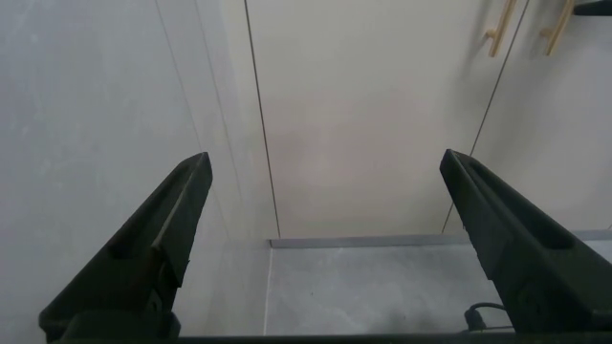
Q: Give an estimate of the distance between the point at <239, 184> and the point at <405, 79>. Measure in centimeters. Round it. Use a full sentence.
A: The vector from the point at <239, 184> to the point at <405, 79> has a length of 31 centimeters.
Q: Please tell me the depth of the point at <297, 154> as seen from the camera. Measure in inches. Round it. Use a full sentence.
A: From where the picture was taken, the point at <297, 154> is about 23 inches away.
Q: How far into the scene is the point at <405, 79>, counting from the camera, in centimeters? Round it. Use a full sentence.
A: Seen from the camera, the point at <405, 79> lies at a depth of 50 centimeters.
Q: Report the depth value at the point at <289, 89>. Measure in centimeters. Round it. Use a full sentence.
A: The distance from the camera to the point at <289, 89> is 50 centimeters.
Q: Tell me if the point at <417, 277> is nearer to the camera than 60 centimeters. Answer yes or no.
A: no
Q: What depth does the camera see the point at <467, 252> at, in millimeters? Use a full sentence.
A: The point at <467, 252> sits 831 millimeters from the camera.
